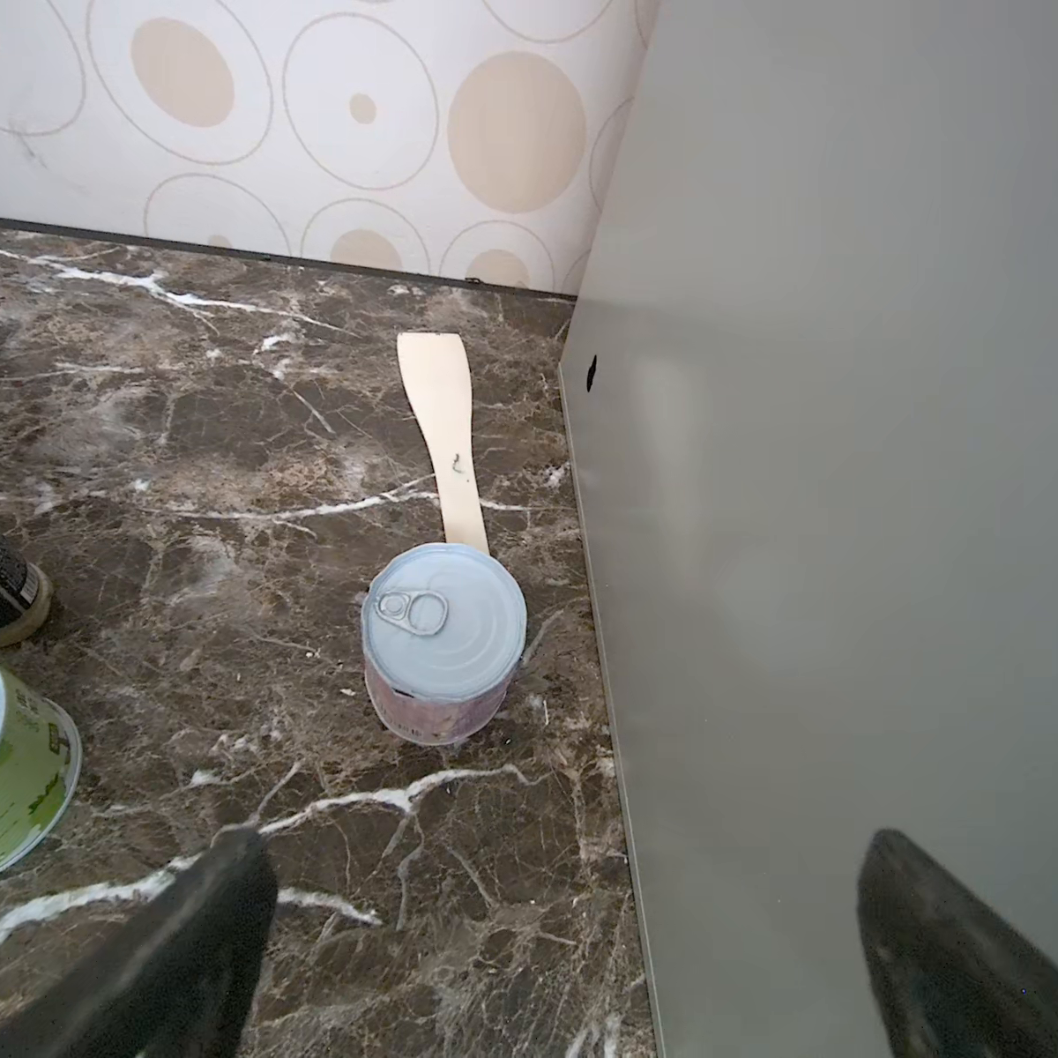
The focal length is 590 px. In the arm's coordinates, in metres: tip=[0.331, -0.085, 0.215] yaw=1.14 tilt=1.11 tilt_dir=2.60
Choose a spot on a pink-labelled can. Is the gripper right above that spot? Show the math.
Pink-labelled can: pixel (445, 604)
Spot straight below the gripper: (451, 950)
Gap right in the picture ~ -0.021 m
Gap up in the picture ~ 0.122 m
Picture right, in the arm's axes = (cos(yaw), sin(yaw)) = (cos(1.14), sin(1.14)) = (0.418, 0.909)
Picture up, in the arm's axes = (-sin(yaw), cos(yaw)) = (-0.909, 0.418)
Move = gap right * picture right + gap up * picture up = -0.021 * (0.418, 0.909) + 0.122 * (-0.909, 0.418) = (-0.120, 0.032) m
Goal = tip + move = (0.331, -0.085) + (-0.120, 0.032) = (0.211, -0.053) m
Length of the move = sqrt((-0.120)**2 + 0.032**2) = 0.124 m
Lined up (within 0.02 m)? 0.124 >= 0.02, so no
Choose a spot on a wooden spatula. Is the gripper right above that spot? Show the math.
Wooden spatula: pixel (428, 354)
Spot straight below the gripper: (451, 950)
Gap right in the picture ~ -0.055 m
Gap up in the picture ~ 0.341 m
Picture right, in the arm's axes = (cos(yaw), sin(yaw)) = (cos(1.14), sin(1.14)) = (0.418, 0.909)
Picture up, in the arm's axes = (-sin(yaw), cos(yaw)) = (-0.909, 0.418)
Move = gap right * picture right + gap up * picture up = -0.055 * (0.418, 0.909) + 0.341 * (-0.909, 0.418) = (-0.333, 0.093) m
Goal = tip + move = (0.331, -0.085) + (-0.333, 0.093) = (-0.002, 0.008) m
Length of the move = sqrt((-0.333)**2 + 0.093**2) = 0.346 m
Lined up (within 0.02 m)? 0.346 >= 0.02, so no
